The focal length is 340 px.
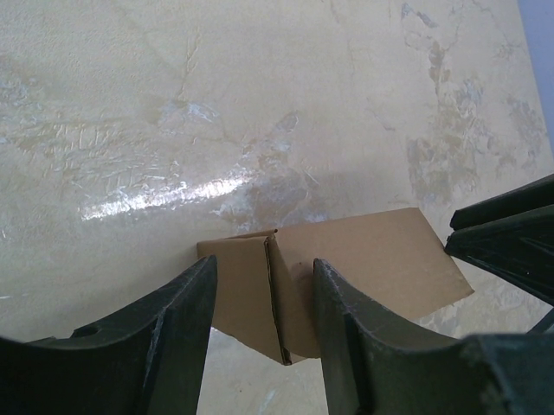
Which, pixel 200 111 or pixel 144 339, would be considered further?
pixel 200 111

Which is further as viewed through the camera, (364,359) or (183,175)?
(183,175)

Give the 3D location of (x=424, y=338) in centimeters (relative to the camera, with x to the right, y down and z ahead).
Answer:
(2.8, 2.6, 6.7)

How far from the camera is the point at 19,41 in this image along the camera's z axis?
0.198 m

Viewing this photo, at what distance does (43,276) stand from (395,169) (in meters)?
0.318

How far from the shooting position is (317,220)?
298 mm

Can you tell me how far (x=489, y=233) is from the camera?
0.177m

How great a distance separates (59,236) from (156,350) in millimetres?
161

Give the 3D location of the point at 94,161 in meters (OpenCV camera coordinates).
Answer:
(-0.119, -0.031, 0.212)

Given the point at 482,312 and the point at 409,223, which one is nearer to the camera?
the point at 409,223

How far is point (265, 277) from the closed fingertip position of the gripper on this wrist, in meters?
0.011

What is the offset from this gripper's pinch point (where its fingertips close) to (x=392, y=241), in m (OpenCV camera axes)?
(0.069, -0.007, 0.037)

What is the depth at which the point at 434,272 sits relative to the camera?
18.4 cm

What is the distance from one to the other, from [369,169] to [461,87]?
0.740 feet

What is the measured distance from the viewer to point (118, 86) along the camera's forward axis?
22.4 cm

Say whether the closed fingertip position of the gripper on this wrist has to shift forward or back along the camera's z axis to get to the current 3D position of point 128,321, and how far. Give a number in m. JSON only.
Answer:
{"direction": "back", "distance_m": 0.068}

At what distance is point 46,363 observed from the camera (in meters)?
0.043

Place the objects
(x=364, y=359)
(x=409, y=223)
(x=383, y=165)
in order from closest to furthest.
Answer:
(x=364, y=359) → (x=409, y=223) → (x=383, y=165)

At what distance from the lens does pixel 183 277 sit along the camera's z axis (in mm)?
118

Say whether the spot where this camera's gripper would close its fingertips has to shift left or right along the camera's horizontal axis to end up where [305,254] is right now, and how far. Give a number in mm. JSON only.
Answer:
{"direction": "right", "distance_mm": 19}

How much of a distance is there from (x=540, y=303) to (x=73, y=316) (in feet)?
1.956

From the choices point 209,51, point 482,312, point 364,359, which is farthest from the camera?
point 482,312

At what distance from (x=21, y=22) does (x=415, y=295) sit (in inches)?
10.72

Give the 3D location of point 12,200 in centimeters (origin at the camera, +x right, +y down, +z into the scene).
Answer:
(-15.2, -0.6, 18.8)

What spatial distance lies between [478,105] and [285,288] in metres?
0.454

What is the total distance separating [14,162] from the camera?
0.190 m

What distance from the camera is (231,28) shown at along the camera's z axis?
0.274 meters
